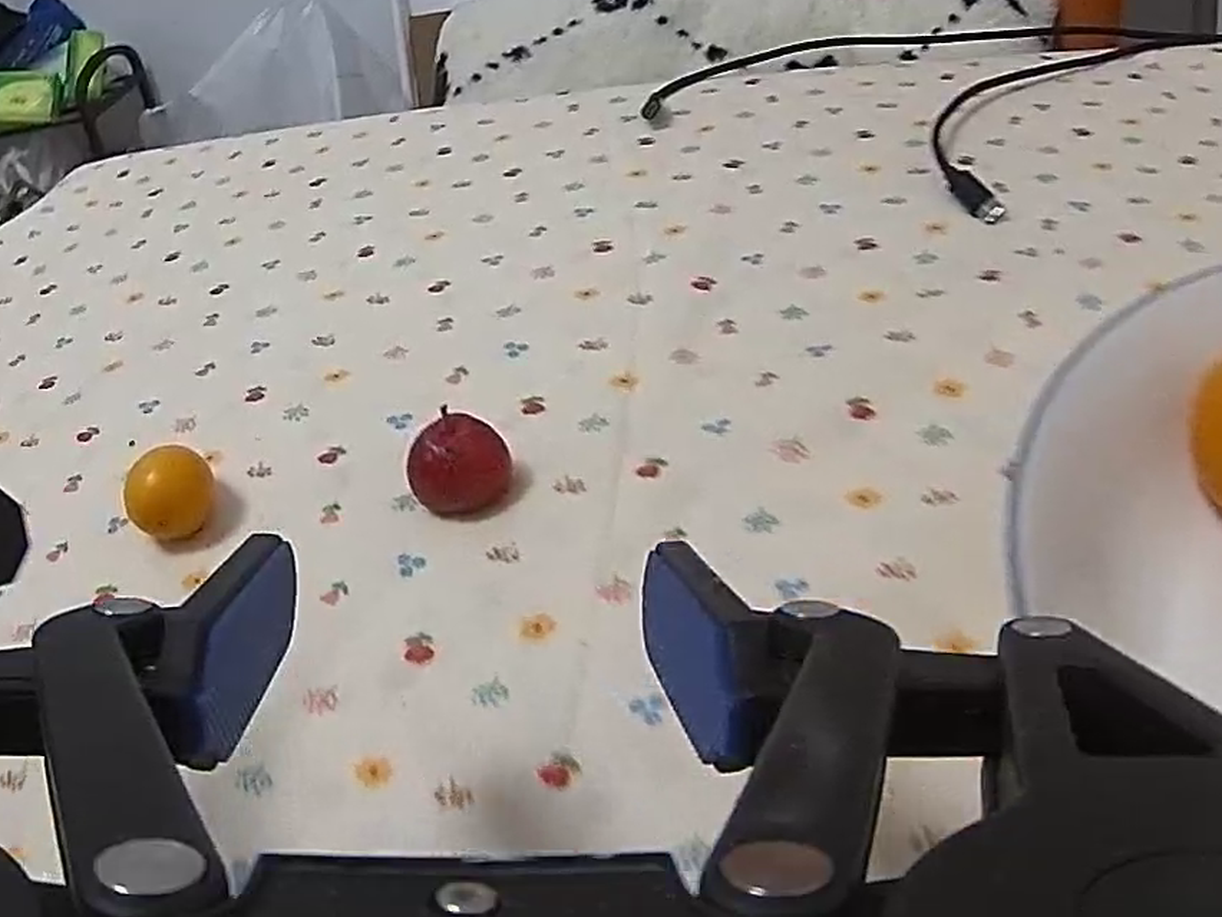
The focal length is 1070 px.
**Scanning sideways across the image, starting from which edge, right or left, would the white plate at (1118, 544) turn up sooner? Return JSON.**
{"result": "right"}

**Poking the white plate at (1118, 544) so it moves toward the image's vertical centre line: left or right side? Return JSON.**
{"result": "right"}

